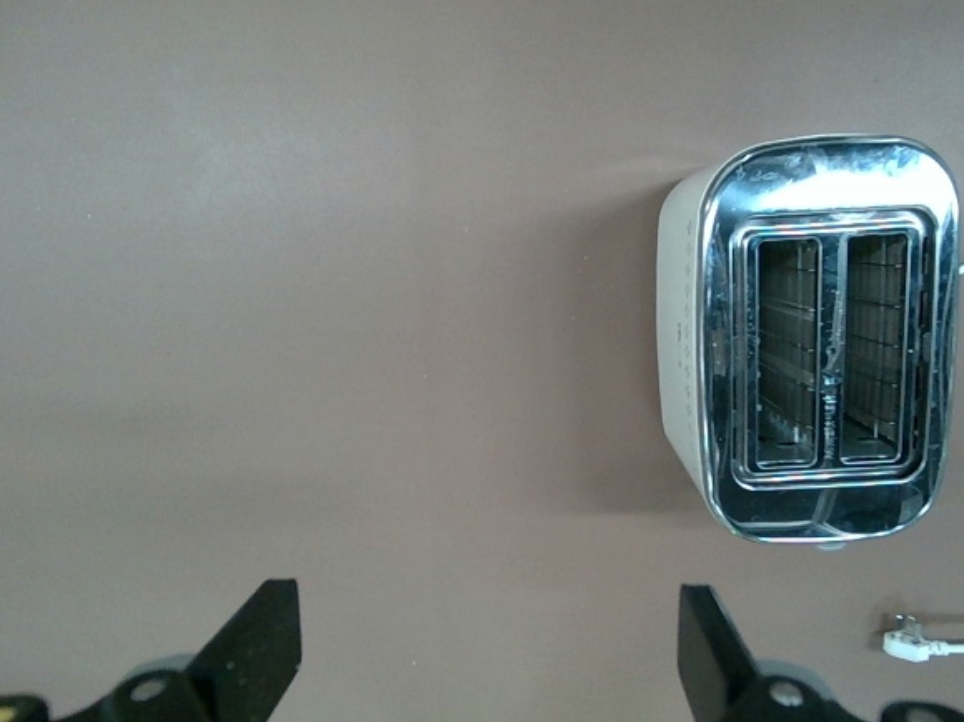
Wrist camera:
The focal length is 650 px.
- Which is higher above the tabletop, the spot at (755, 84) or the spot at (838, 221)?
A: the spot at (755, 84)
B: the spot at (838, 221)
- B
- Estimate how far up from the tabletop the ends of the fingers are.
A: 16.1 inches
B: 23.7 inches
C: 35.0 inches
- A
